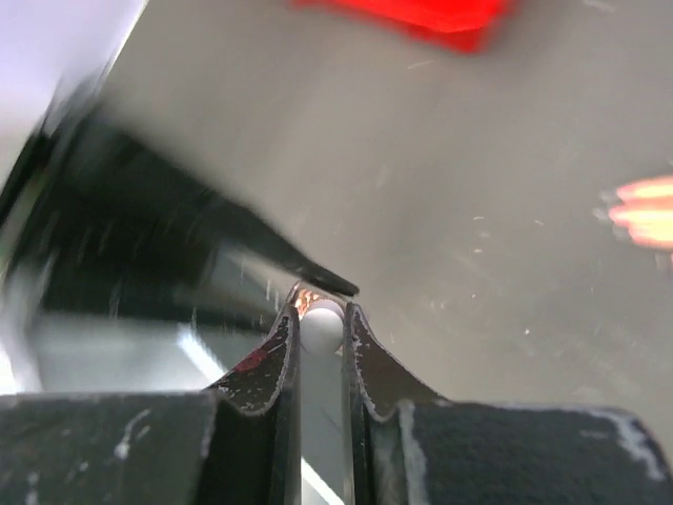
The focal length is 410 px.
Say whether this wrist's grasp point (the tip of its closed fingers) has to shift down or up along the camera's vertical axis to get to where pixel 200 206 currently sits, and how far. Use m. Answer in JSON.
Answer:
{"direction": "up", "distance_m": 0.038}

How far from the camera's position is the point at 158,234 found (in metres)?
0.165

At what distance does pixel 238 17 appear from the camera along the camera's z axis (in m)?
0.504

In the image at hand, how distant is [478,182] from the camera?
38.7cm

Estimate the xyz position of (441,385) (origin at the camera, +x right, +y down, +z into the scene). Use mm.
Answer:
(100, 123, 391)

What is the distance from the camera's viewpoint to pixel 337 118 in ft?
1.464

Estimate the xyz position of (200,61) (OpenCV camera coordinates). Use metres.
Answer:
(-0.174, -0.249, 0.523)

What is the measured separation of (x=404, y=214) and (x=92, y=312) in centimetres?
32.4

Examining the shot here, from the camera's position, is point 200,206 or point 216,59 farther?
point 216,59

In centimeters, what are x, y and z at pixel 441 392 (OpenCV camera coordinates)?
(10.0, 13.0, 39.0)

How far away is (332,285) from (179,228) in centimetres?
6.8

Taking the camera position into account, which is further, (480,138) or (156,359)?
(156,359)

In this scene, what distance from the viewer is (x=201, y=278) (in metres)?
0.203

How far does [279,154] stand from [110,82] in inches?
12.33

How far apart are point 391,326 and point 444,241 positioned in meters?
0.099

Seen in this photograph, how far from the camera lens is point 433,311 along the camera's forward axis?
0.397 meters

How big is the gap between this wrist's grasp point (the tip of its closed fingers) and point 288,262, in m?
0.031

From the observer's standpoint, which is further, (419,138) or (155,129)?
(155,129)

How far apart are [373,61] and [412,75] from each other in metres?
0.047

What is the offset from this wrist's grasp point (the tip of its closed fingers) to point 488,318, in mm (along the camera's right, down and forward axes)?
(143, 37, 228)

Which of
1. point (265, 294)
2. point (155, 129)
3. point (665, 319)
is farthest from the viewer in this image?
point (155, 129)

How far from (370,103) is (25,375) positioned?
2.009 feet

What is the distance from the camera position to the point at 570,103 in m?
0.360

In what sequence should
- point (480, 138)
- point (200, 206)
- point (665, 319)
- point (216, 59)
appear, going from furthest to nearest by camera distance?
point (216, 59)
point (480, 138)
point (665, 319)
point (200, 206)

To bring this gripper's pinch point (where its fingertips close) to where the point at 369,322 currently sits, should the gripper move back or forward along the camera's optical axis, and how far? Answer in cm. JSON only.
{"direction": "forward", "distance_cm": 27.2}

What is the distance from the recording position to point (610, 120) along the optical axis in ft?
1.140

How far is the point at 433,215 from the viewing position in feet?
1.316
